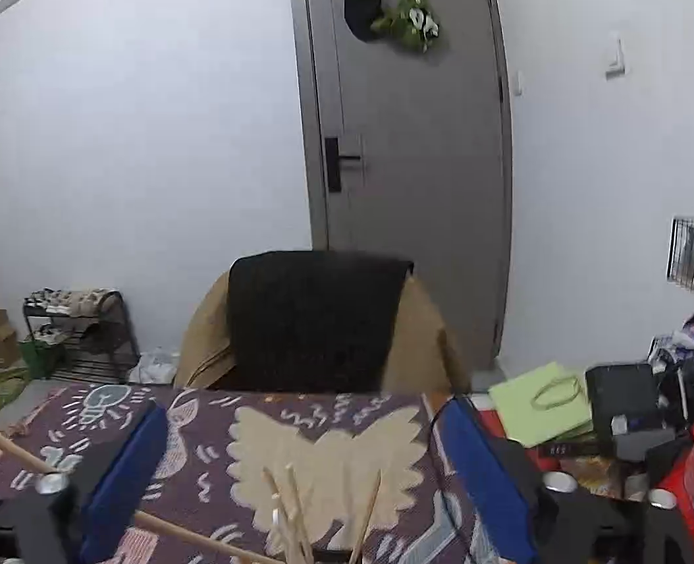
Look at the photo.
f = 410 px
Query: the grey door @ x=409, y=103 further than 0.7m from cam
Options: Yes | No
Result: Yes
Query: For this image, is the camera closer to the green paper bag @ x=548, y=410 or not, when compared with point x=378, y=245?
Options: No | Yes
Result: Yes
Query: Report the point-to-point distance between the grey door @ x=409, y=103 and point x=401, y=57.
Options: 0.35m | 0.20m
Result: 0.20m
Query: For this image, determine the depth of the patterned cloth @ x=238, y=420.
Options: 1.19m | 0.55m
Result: 0.55m
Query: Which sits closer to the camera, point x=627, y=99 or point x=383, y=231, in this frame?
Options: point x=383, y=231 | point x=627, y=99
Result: point x=627, y=99
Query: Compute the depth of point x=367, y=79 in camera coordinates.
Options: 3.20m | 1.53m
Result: 1.53m
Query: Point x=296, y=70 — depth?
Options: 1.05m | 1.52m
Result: 1.52m
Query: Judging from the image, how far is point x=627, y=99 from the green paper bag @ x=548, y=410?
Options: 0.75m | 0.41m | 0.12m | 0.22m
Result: 0.75m
